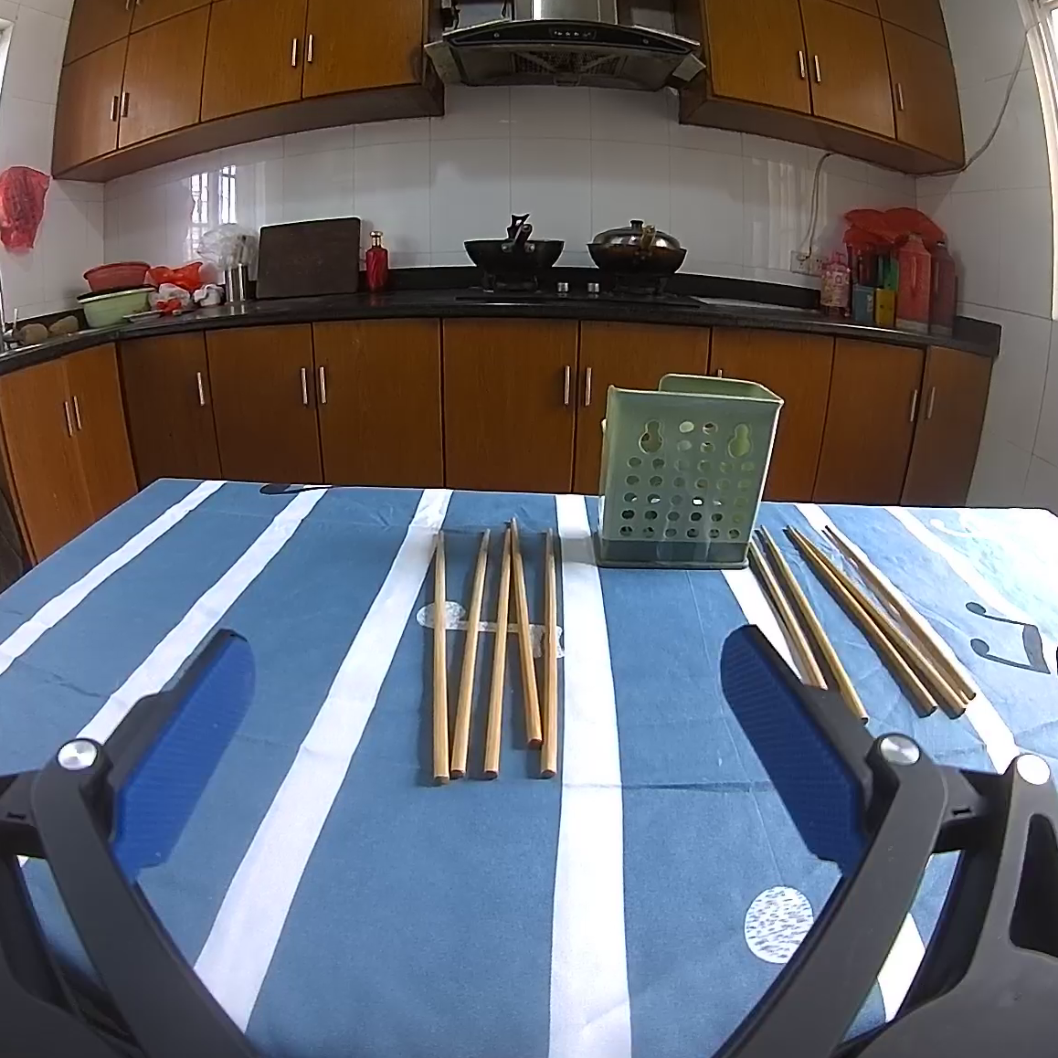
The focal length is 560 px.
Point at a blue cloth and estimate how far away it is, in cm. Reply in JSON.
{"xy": [414, 936], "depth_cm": 16.1}
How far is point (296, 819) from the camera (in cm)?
21.1
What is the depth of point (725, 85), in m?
1.357
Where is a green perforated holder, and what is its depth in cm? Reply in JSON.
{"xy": [688, 446], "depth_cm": 39.6}
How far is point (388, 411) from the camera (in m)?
1.614
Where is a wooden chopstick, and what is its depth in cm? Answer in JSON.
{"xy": [475, 602], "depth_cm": 38.1}
